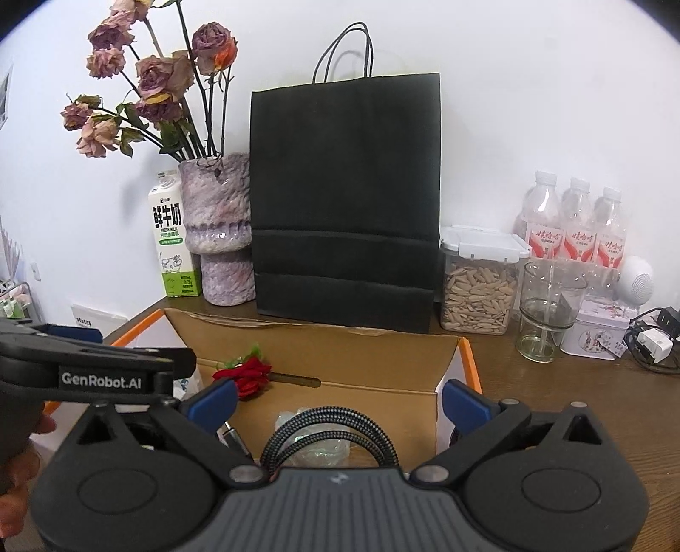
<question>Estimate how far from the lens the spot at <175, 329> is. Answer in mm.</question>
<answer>Estimated at 340mm.</answer>
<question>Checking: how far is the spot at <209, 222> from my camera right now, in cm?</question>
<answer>That's 42.0cm.</answer>
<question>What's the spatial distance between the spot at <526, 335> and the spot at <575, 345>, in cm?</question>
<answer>It comes to 8.0cm.</answer>
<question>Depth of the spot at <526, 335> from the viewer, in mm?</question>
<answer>Looks like 353mm.</answer>
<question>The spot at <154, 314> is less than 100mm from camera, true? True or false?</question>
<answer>False.</answer>
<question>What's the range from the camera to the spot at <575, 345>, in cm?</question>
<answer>Roughly 33.4cm.</answer>
